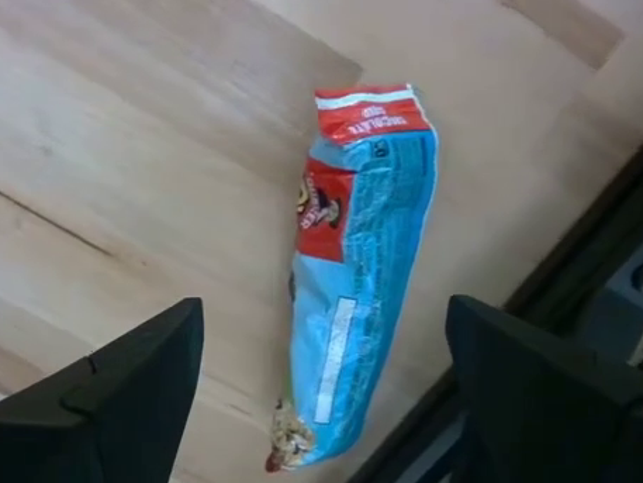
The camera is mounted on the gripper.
camera range to the slim blue-and-red wrapped granola bar seen at <355, 266> = 0.13 meters
the wooden table seen at <56, 147> z distance from camera = 0.14 meters
depth diff the spot at <203, 455> - the spot at <44, 26> = 0.06 meters
the spot at <265, 234> distance to camera = 0.15 meters
the wooden table seen at <56, 147> to the spot at <462, 44> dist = 0.13 meters
depth at the spot at <462, 44> = 0.13 meters
